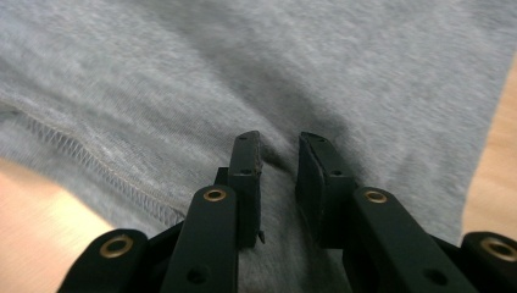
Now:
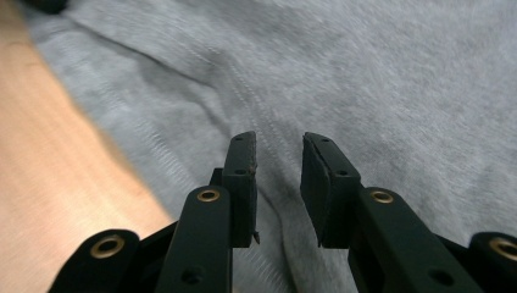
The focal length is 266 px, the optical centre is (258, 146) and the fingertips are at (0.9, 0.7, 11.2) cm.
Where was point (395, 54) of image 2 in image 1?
[315, 24]
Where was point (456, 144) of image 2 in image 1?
[378, 130]
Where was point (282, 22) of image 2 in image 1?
out of view
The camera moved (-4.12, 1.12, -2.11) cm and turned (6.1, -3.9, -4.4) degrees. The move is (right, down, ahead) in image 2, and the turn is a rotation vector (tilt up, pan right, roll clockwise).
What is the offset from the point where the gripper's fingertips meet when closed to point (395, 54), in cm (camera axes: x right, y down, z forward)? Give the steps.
In image 1: (315, 24)
Lens distortion: small
With the camera's turn undone = (315, 24) rotated by (-6.1, 3.9, 4.4) degrees = (339, 60)
Disparity in x = 339 - 395 = -56 px
Pixels from centre = 339 - 258 = 81 px
Depth = (focal length * move right - pixels from centre * move ahead) / disparity = (266 * (-4.12) - 81 * (-2.11)) / (-56) = (-1095.92 - (-170.91)) / (-56) = -925.01 / (-56) = 16.5 cm
Right of the camera ~ 8.6 cm
Down from the camera ~ -5.8 cm
Offset = (right, down, depth) - fingertips = (8.6, -5.8, 16.5) - (0.9, 0.7, 11.2) = (7.7, -6.5, 5.3) cm
Is that point where the fingertips would close? no
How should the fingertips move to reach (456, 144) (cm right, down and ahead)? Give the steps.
In image 1: (378, 130)
Lens distortion: small
With the camera's turn undone = (378, 130) rotated by (-6.1, 3.9, 4.4) degrees = (400, 169)
Disparity in x = 400 - 456 = -56 px
Pixels from centre = 400 - 258 = 142 px
Depth = (focal length * move right - pixels from centre * move ahead) / disparity = (266 * (-4.12) - 142 * (-2.11)) / (-56) = (-1095.92 - (-299.62)) / (-56) = -796.3 / (-56) = 14.2 cm
Right of the camera ~ 10.7 cm
Down from the camera ~ -0.1 cm
Offset = (right, down, depth) - fingertips = (10.7, -0.1, 14.2) - (0.9, 0.7, 11.2) = (9.8, -0.8, 3.0) cm
Is that point where the fingertips would close? no
